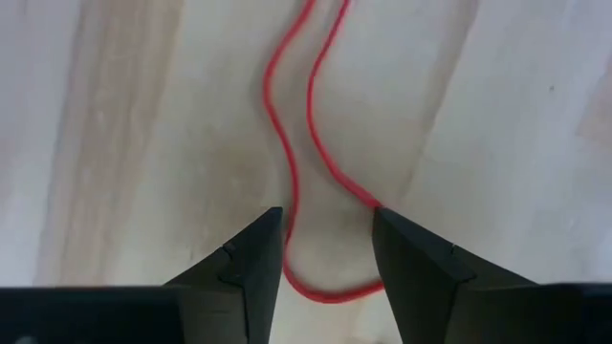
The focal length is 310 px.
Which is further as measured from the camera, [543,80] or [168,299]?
[543,80]

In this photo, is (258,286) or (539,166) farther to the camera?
(539,166)

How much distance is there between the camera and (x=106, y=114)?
0.10 meters

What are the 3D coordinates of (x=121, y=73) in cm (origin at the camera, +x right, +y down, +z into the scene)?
(-6.1, -3.3, 10.3)

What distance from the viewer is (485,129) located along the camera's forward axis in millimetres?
99

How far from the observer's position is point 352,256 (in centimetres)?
10.7

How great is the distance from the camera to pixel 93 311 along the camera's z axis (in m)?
0.03

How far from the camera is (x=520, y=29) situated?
9.5 centimetres

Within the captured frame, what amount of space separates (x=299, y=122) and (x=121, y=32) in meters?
0.07

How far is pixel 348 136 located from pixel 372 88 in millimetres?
17

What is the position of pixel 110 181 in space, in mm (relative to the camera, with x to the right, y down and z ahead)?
(-68, 4, 109)

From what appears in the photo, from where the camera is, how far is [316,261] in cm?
10.8

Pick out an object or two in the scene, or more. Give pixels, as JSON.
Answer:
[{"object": "lone red band", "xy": [318, 145]}]

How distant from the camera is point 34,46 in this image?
0.10m

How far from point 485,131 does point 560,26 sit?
3.8 centimetres

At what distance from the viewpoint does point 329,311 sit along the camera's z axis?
11.0 cm

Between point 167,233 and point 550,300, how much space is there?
0.349 ft
